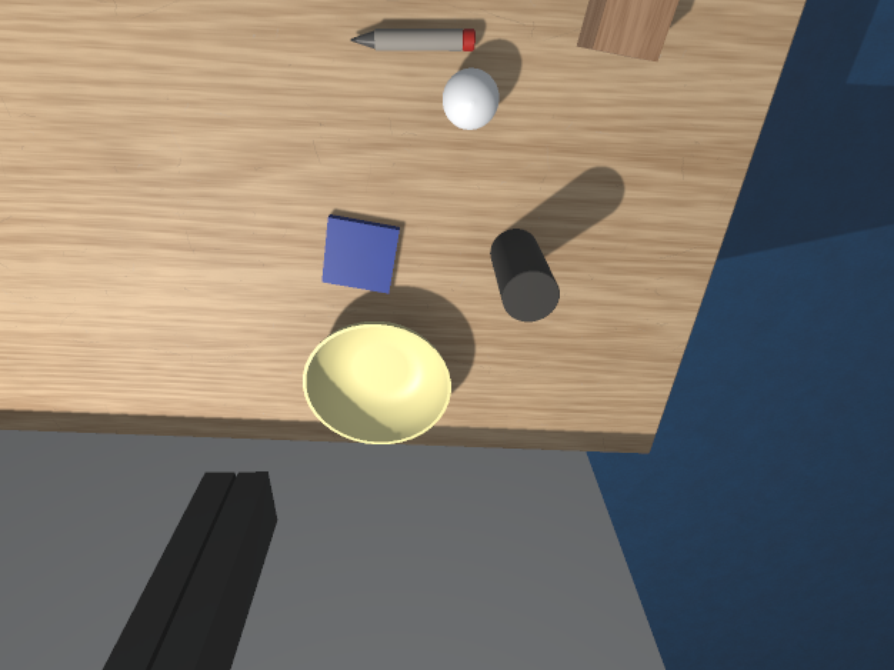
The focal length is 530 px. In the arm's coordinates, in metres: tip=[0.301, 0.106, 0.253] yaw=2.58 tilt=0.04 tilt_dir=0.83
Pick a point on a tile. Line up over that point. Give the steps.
Tile: pixel (359, 253)
Spot straight below the gripper: (376, 159)
Gap right in the image ≈ -0.017 m
Gap up in the image ≈ -0.076 m
Image right, in the arm's axes = (cos(yaw), sin(yaw)) = (cos(2.58), sin(2.58)) = (-0.846, 0.533)
Image up, in the arm's axes = (-sin(yaw), cos(yaw)) = (-0.533, -0.846)
Move = gap right × image right + gap up × image up = -0.017 × (-0.846, 0.533) + (-0.076) × (-0.533, -0.846) = (0.055, 0.055) m
New position = tip + move = (0.301, 0.106) + (0.055, 0.055) = (0.356, 0.161) m
Distance to move = √(0.055² + 0.055²) = 0.078 m
Lined up before moving (within 0.02 m)? 0.078 ≥ 0.02, so no
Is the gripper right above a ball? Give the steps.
Ball: pixel (470, 99)
Spot straight below the gripper: (376, 159)
Gap right in the image ≈ 0.070 m
Gap up in the image ≈ 0.046 m
Image right, in the arm's axes = (cos(yaw), sin(yaw)) = (cos(2.58), sin(2.58)) = (-0.846, 0.533)
Image up, in the arm's axes = (-sin(yaw), cos(yaw)) = (-0.533, -0.846)
Move = gap right × image right + gap up × image up = 0.070 × (-0.846, 0.533) + 0.046 × (-0.533, -0.846) = (-0.084, -0.002) m
New position = tip + move = (0.301, 0.106) + (-0.084, -0.002) = (0.217, 0.104) m
Distance to move = √((-0.084)² + (-0.002)²) = 0.084 m
Lined up (within 0.02 m)? 0.084 ≥ 0.02, so no
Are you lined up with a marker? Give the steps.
Marker: pixel (419, 39)
Spot straight below the gripper: (376, 159)
Gap right in the image ≈ 0.035 m
Gap up in the image ≈ 0.081 m
Image right, in the arm's axes = (cos(yaw), sin(yaw)) = (cos(2.58), sin(2.58)) = (-0.846, 0.533)
Image up, in the arm's axes = (-sin(yaw), cos(yaw)) = (-0.533, -0.846)
Move = gap right × image right + gap up × image up = 0.035 × (-0.846, 0.533) + 0.081 × (-0.533, -0.846) = (-0.073, -0.050) m
New position = tip + move = (0.301, 0.106) + (-0.073, -0.050) = (0.228, 0.056) m
Distance to move = √((-0.073)² + (-0.050)²) = 0.088 m
Lined up (within 0.02 m)? 0.088 ≥ 0.02, so no
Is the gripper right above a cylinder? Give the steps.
Cylinder: pixel (523, 276)
Spot straight below the gripper: (376, 159)
Gap right in the image ≈ 0.107 m
Gap up in the image ≈ -0.061 m
Image right, in the arm's axes = (cos(yaw), sin(yaw)) = (cos(2.58), sin(2.58)) = (-0.846, 0.533)
Image up, in the arm's axes = (-sin(yaw), cos(yaw)) = (-0.533, -0.846)
Move = gap right × image right + gap up × image up = 0.107 × (-0.846, 0.533) + (-0.061) × (-0.533, -0.846) = (-0.058, 0.109) m
New position = tip + move = (0.301, 0.106) + (-0.058, 0.109) = (0.243, 0.215) m
Distance to move = √((-0.058)² + 0.109²) = 0.123 m
Lined up (within 0.02 m)? 0.123 ≥ 0.02, so no
